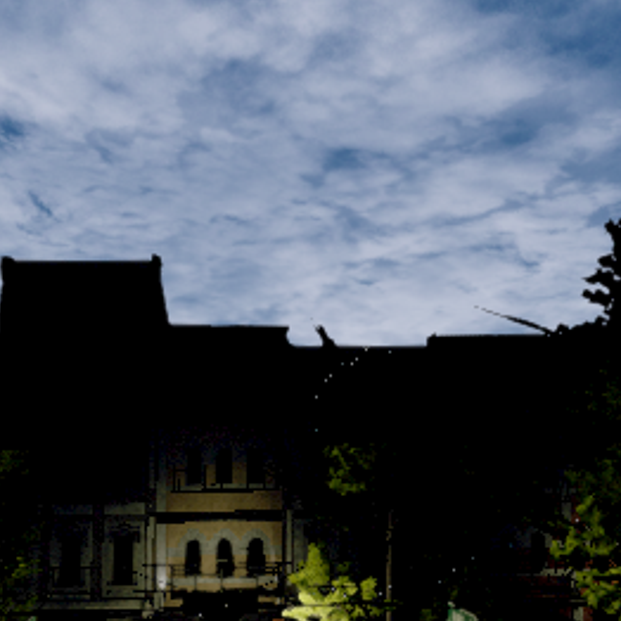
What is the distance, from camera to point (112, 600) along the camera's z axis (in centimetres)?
2340

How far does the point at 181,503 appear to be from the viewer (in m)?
24.6

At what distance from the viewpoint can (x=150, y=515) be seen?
24.1 meters

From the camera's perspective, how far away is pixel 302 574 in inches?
856

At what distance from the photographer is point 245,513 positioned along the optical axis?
24636mm

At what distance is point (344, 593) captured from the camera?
19387 mm

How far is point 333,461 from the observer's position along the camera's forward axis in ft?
66.2

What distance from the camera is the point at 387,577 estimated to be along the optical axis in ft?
70.7
